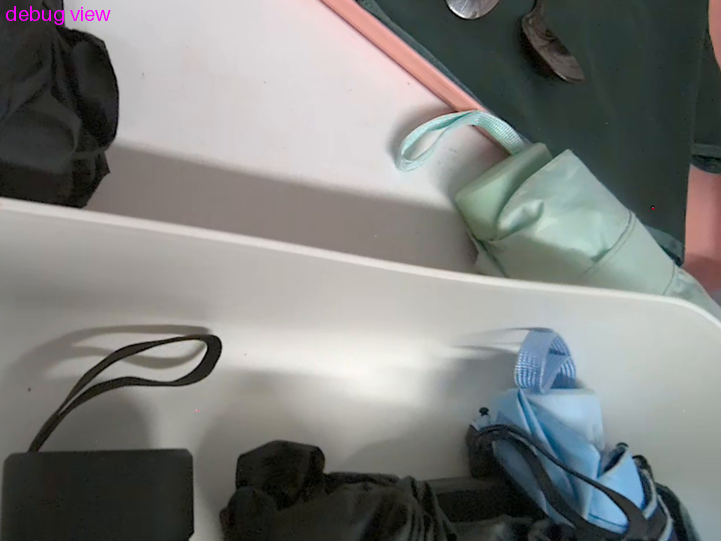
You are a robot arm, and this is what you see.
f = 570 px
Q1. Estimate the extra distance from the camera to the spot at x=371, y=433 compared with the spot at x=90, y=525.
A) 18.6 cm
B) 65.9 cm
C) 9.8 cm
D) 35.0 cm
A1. C

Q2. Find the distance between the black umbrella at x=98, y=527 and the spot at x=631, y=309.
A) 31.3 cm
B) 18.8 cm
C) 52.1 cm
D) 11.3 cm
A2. B

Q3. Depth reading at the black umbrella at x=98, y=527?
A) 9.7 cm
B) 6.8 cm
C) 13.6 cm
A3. C

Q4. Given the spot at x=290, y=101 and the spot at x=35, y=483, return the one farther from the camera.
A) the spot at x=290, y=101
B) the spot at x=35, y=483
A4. A

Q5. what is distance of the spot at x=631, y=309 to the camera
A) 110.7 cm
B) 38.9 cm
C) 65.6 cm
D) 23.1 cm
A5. D

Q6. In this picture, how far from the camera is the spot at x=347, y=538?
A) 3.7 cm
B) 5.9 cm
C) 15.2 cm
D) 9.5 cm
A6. C

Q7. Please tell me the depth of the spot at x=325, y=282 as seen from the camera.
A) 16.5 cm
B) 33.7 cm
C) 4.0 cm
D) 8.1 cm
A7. A

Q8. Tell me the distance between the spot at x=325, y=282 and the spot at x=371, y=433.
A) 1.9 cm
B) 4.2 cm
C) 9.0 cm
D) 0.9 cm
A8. C

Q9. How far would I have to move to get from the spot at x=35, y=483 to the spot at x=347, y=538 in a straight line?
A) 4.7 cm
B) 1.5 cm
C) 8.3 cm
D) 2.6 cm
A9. C

